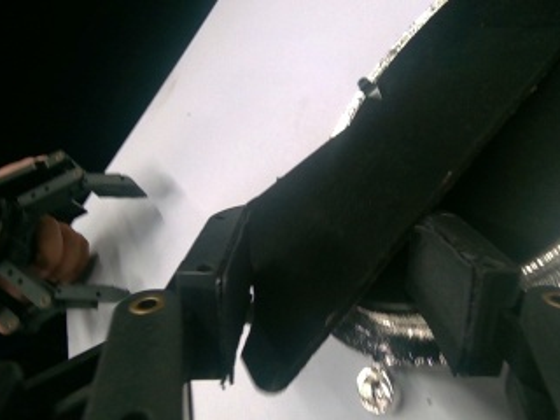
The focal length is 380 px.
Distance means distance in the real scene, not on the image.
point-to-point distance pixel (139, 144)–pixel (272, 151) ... 10.2 inches
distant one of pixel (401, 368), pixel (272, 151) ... pixel (272, 151)
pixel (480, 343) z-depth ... 2.6 inches
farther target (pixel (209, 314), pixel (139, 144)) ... pixel (139, 144)
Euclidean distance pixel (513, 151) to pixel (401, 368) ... 2.7 inches
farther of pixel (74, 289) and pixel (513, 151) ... pixel (74, 289)
